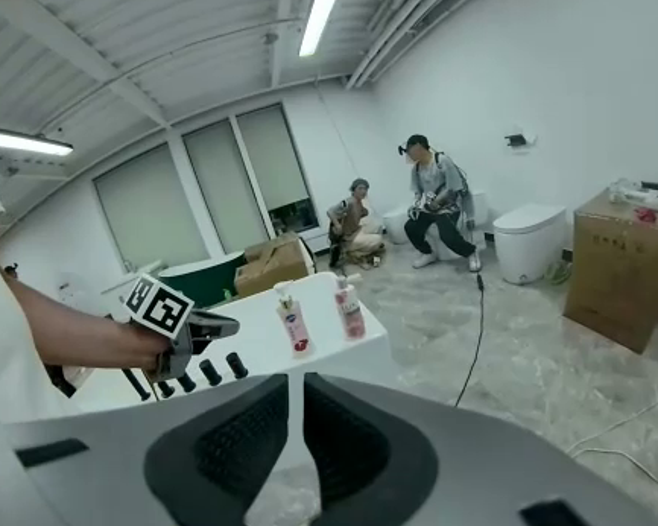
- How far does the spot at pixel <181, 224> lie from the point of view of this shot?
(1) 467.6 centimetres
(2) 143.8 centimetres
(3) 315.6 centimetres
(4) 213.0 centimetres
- 3
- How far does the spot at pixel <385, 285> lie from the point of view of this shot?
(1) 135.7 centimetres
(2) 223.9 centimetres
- 2
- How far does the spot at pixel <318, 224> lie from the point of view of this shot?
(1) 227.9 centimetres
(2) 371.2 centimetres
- 2
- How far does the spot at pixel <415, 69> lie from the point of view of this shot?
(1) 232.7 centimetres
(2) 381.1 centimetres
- 1
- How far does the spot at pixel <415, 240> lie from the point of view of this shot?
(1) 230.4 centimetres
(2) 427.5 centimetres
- 1
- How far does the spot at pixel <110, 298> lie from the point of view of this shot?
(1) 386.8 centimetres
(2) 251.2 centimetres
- 2
